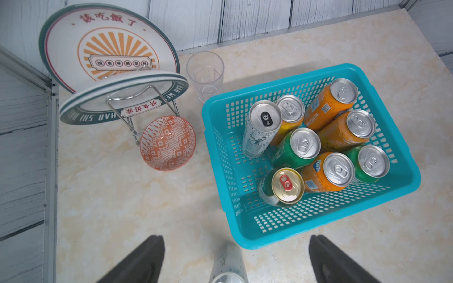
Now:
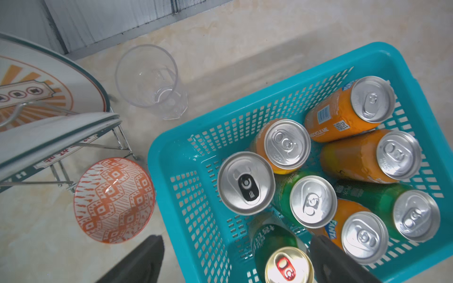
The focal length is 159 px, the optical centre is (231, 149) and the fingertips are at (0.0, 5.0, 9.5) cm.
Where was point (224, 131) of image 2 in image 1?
[248, 106]
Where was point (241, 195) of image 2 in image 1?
[262, 122]
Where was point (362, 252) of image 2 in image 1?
[337, 179]
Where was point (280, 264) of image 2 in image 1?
[282, 179]
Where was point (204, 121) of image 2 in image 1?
[238, 93]
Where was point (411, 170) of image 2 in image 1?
[370, 133]
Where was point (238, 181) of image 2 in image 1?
[260, 114]
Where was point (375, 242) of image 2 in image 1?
[346, 173]
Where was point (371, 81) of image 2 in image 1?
[342, 81]
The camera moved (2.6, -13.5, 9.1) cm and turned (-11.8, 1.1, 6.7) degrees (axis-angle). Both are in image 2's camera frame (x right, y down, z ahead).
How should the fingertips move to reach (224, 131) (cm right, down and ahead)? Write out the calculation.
In image 1: (248, 106)
Lens distortion: small
With the camera's turn undone = (248, 106) rotated by (11.8, -1.1, -6.7) degrees = (239, 67)
Disparity in y = 67 − 131 = -64 px
Pixels from centre = 67 − 149 = -82 px
Depth = (focal length × move down − pixels from centre × move ahead) ÷ disparity = (159 × (-13.5) − (-82) × 9.1) ÷ (-64) = (-2146.5 − (-746.2)) ÷ (-64) = -1400.3 ÷ (-64) = 21.9 cm
Right of the camera ≈ -1.1 cm
Down from the camera ≈ -2.4 cm
From the fingertips = (right, down, depth) − fingertips = (-1.1, -2.4, 21.9) − (0.0, 5.0, 9.5) = (-1.1, -7.4, 12.4) cm
If I closed now, would that point be between the fingertips? no
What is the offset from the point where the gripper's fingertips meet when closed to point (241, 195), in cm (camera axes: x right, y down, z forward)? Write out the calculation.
In image 1: (262, 122)
Lens distortion: small
With the camera's turn undone = (262, 122) rotated by (11.8, -1.1, -6.7) degrees = (255, 83)
Disparity in y = 83 − 195 = -112 px
Pixels from centre = 83 − 149 = -66 px
Depth = (focal length × move down − pixels from centre × move ahead) ÷ disparity = (159 × (-13.5) − (-66) × 9.1) ÷ (-112) = (-2146.5 − (-600.6)) ÷ (-112) = -1545.9 ÷ (-112) = 13.8 cm
Right of the camera ≈ 0.8 cm
Down from the camera ≈ 3.7 cm
From the fingertips = (right, down, depth) − fingertips = (0.8, 3.7, 13.8) − (0.0, 5.0, 9.5) = (0.8, -1.3, 4.3) cm
If I closed now, would that point be between the fingertips? no
